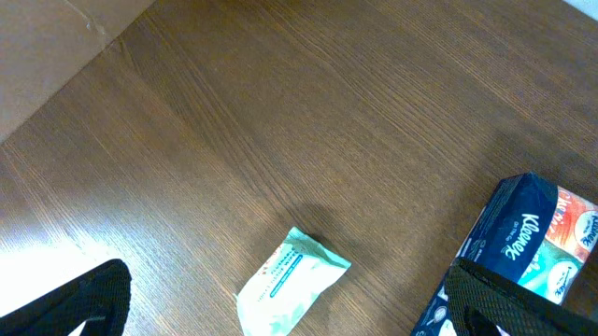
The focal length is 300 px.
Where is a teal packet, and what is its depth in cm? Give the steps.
Location: (302, 269)
Endpoints: (261, 268), (308, 307)
Size in pixels = √((308 - 261)² + (307 - 268)²) = 61 px
Real size ≈ 6.1 cm
Distance from the camera = focal length × real size / size in pixels = 300 × 6.1 / 61 = 30.0 cm
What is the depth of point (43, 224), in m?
0.38
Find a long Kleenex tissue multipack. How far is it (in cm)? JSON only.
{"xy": [530, 241], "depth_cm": 25.8}
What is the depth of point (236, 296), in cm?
33.6
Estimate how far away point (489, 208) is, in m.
0.31
